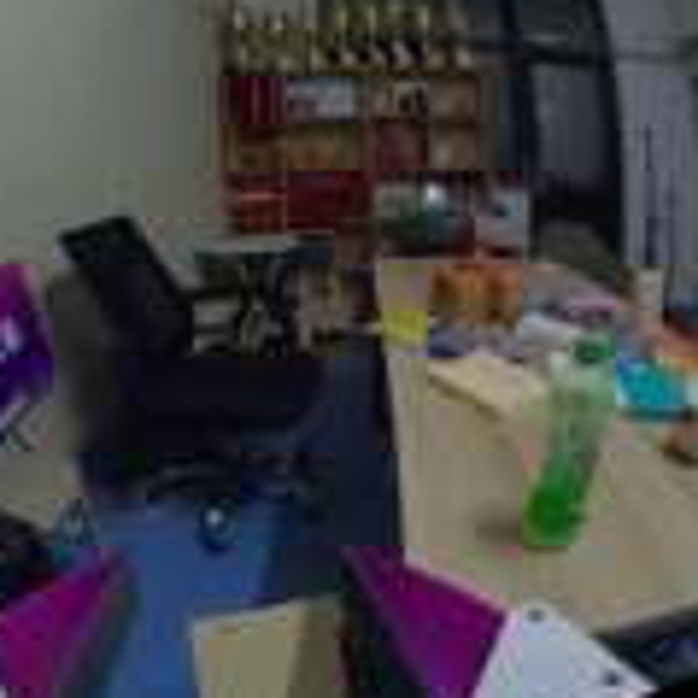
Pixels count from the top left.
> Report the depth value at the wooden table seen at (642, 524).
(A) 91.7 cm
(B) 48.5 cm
(B)
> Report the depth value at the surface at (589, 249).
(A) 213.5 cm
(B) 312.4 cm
(B)
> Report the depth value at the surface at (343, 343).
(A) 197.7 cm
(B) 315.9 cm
(B)
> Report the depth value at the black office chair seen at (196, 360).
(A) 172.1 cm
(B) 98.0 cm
(A)
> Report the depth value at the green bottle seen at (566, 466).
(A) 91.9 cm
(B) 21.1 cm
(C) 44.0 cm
(C)
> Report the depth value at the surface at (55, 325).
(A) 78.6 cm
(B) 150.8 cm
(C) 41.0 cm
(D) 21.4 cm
(B)
